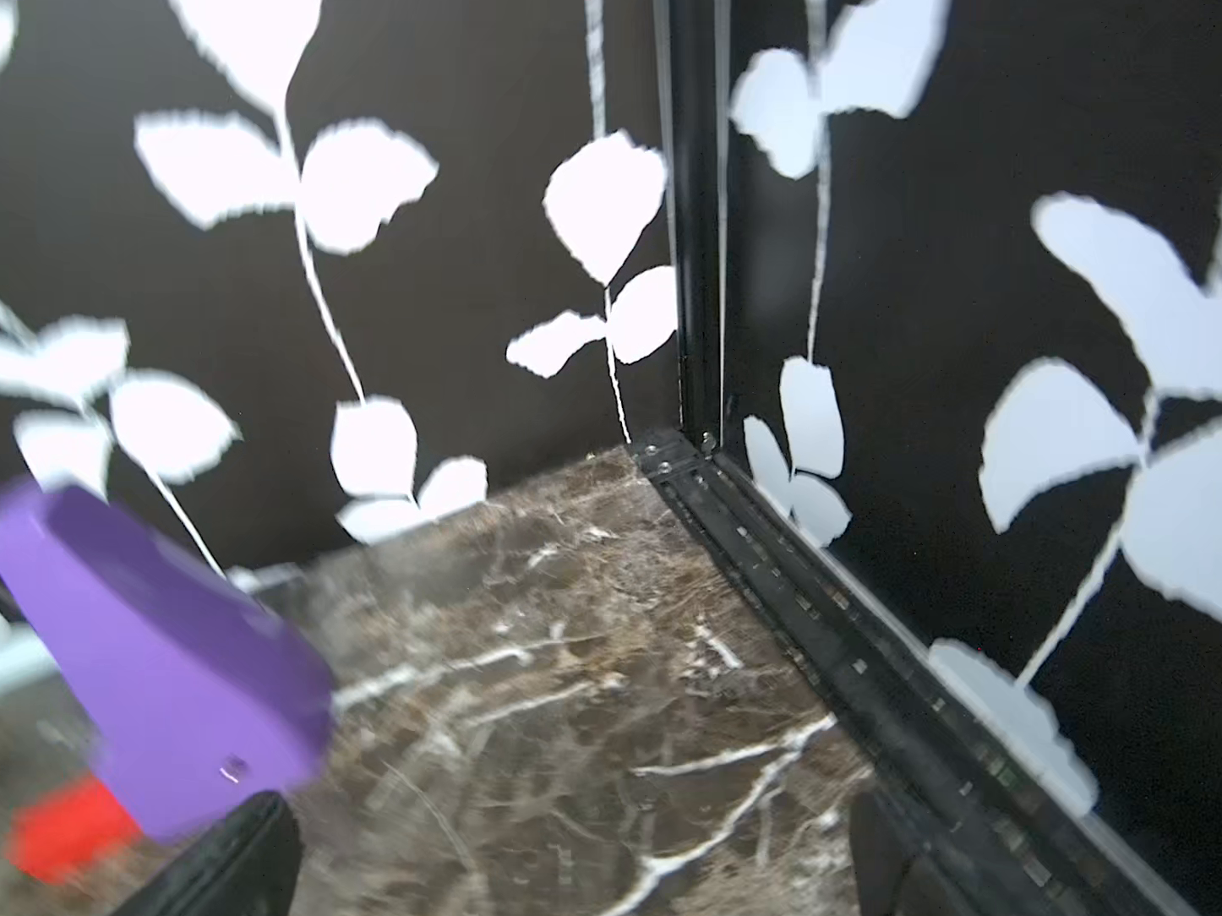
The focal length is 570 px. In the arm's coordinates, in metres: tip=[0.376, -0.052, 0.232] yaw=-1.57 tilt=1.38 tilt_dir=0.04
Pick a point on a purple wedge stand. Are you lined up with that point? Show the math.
Purple wedge stand: pixel (202, 687)
Going straight down, the gripper lands: below the image
Offset right in the image: about -0.222 m
Offset up in the image: about 0.131 m
Image right, in the arm's axes = (cos(yaw), sin(yaw)) = (cos(-1.57), sin(-1.57)) = (0.001, -1.000)
Image up, in the arm's axes = (-sin(yaw), cos(yaw)) = (1.000, 0.001)
Move = offset right * image right + offset up * image up = -0.222 * (0.001, -1.000) + 0.131 * (1.000, 0.001) = (0.131, 0.222) m
Target = tip + move = (0.376, -0.052) + (0.131, 0.222) = (0.507, 0.170) m
Distance to move = sqrt(0.131^2 + 0.222^2) = 0.258 m
Lined up (within 0.02 m)? 0.258 >= 0.02, so no
